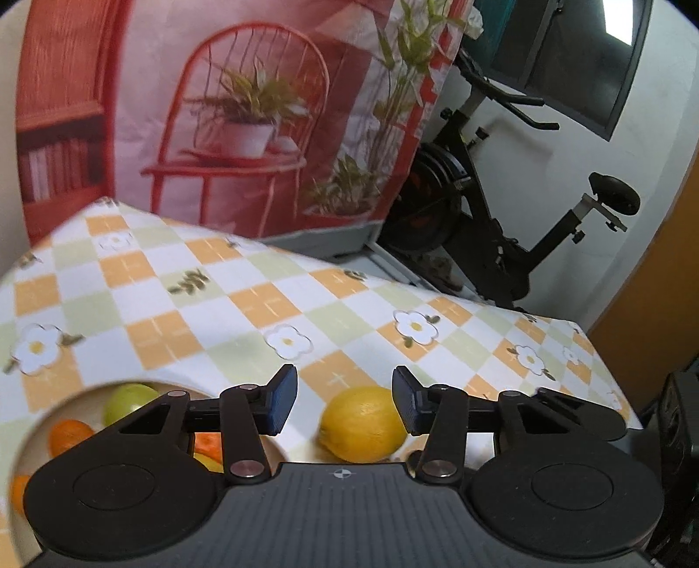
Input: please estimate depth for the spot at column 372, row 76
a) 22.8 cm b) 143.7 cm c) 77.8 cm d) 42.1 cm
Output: c)
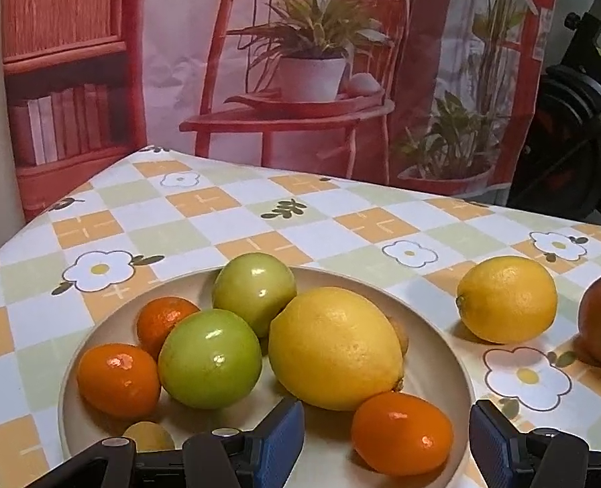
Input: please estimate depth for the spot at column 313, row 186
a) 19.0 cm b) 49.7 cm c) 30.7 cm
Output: b)
